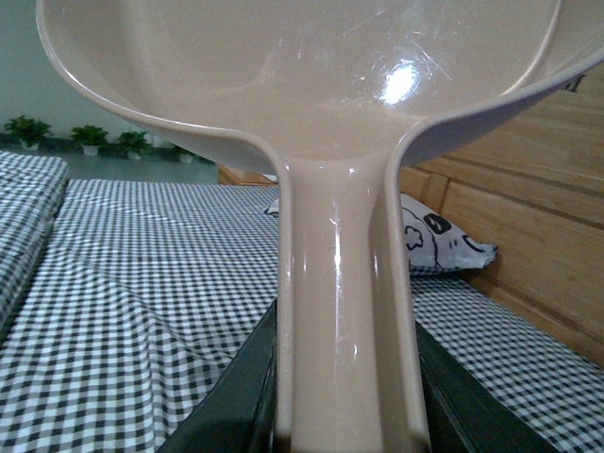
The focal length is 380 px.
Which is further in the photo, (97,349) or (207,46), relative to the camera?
(97,349)

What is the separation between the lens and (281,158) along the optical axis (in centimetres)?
9.2

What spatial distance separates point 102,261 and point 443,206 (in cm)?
85.9

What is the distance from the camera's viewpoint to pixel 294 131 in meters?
0.161

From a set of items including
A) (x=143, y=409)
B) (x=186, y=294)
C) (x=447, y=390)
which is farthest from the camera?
(x=186, y=294)

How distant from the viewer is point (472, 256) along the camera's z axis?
910 mm

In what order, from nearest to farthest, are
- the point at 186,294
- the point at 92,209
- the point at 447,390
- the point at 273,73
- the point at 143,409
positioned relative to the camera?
the point at 447,390
the point at 273,73
the point at 143,409
the point at 186,294
the point at 92,209

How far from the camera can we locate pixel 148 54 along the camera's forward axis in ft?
0.579

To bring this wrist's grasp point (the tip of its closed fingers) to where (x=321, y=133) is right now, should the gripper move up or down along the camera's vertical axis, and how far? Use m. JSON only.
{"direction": "up", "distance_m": 0.063}

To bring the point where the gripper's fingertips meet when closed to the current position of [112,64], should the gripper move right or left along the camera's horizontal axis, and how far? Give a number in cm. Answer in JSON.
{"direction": "left", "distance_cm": 9.1}

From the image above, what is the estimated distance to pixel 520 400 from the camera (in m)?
0.594

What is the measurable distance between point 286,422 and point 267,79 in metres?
0.146

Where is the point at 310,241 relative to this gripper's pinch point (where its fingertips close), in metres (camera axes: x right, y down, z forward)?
(-0.007, -0.019, -0.010)

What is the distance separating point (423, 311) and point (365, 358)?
0.802 metres

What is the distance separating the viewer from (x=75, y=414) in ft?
1.472

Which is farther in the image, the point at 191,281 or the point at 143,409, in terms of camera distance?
the point at 191,281

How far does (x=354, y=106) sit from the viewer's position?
0.162 metres

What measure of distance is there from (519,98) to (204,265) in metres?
0.855

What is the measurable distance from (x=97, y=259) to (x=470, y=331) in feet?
2.689

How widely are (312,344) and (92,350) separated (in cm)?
58.9

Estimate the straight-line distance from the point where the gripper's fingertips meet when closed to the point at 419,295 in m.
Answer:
0.848

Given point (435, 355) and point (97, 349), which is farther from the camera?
point (97, 349)

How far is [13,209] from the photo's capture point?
33.14 inches

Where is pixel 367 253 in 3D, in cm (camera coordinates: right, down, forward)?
(1.6, 0.5, 9.0)

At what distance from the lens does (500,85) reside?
152 mm

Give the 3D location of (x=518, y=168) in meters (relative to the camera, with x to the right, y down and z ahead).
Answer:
(0.506, -0.147, 0.871)

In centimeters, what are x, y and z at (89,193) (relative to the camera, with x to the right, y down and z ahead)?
(-70.9, -12.6, 124.9)
